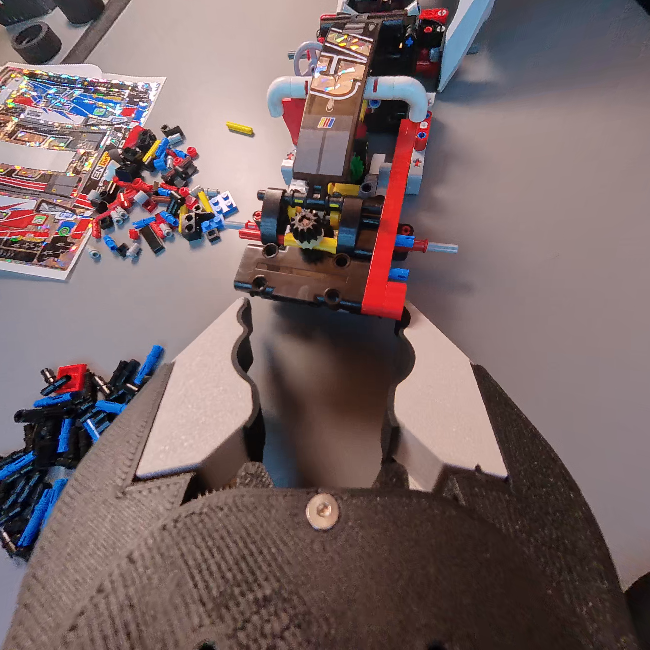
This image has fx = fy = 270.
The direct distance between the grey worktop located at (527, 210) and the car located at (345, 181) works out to 12.1 centimeters.
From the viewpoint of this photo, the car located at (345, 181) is 11.2 centimeters away.
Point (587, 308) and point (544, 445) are 11.6 centimeters apart.
